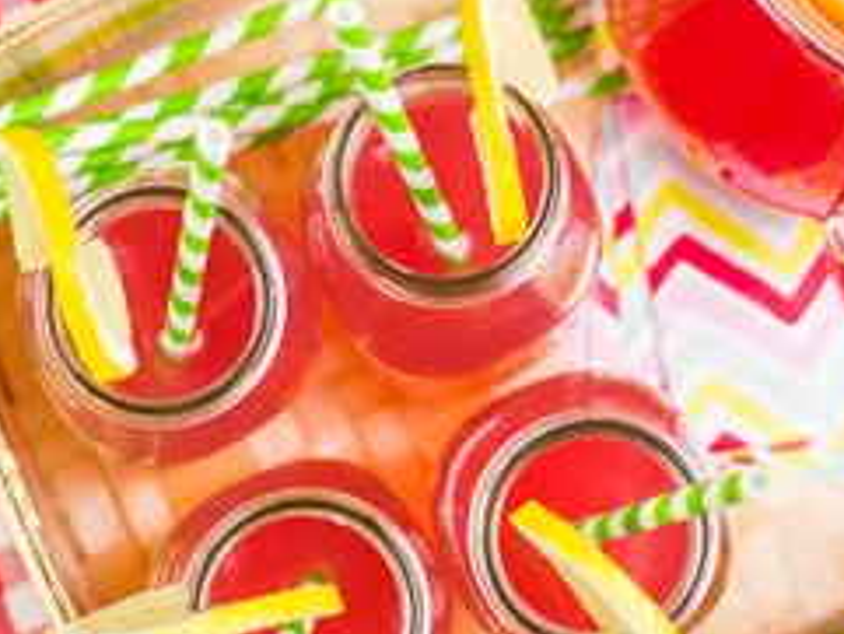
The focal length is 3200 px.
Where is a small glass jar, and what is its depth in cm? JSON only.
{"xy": [411, 267], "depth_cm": 70.1}
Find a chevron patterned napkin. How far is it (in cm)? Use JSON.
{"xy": [814, 362], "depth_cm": 75.2}
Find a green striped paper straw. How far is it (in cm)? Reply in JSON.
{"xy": [173, 106], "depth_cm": 72.3}
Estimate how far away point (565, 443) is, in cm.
70.6
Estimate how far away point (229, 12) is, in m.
0.771
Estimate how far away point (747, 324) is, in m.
0.754
